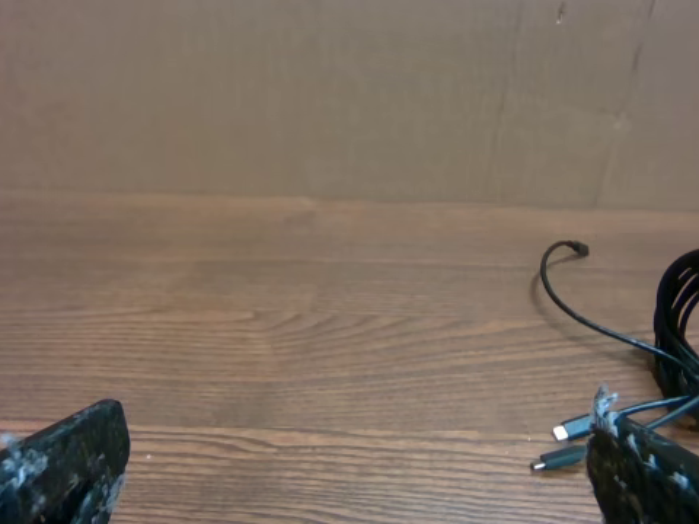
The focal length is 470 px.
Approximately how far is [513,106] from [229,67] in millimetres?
330

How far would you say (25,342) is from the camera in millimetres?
371

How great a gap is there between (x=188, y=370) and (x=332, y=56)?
372mm

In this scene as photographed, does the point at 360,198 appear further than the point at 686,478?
Yes

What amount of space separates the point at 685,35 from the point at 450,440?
0.520 metres

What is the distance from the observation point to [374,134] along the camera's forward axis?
0.570 meters

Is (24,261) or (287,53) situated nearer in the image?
(24,261)

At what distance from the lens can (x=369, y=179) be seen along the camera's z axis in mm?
599

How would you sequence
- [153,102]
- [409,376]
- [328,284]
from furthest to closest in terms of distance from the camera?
[153,102], [328,284], [409,376]

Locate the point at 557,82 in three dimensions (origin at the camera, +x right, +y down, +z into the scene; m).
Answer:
(0.238, -0.206, 0.532)

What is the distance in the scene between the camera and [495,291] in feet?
1.422

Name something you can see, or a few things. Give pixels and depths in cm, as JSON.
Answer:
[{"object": "brown cardboard wall", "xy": [334, 88], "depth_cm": 54.5}]

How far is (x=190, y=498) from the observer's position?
0.853ft

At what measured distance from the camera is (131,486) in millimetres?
266

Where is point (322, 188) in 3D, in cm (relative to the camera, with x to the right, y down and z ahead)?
(-3.4, -9.4, 60.9)

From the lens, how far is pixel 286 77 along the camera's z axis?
54.2 centimetres

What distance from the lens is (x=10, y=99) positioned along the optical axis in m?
0.573

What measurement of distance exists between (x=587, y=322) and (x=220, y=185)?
45.4 cm
